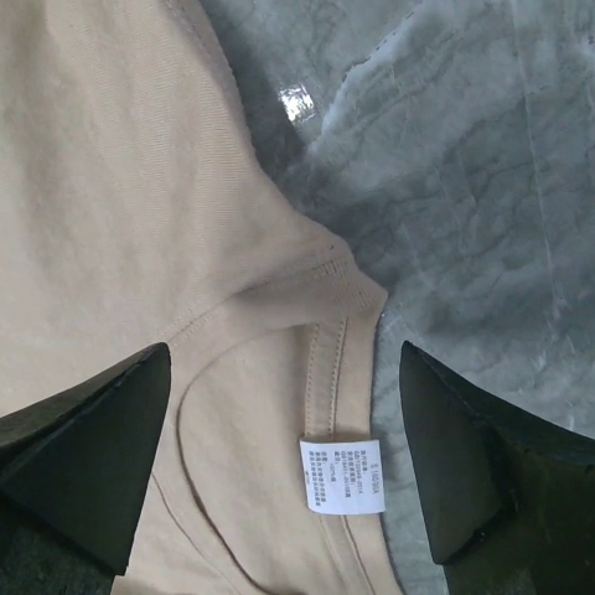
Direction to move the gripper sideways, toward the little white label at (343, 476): right.
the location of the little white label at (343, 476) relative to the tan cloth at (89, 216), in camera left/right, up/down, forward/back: 9 centimeters right, 10 centimeters down and 1 centimeter forward
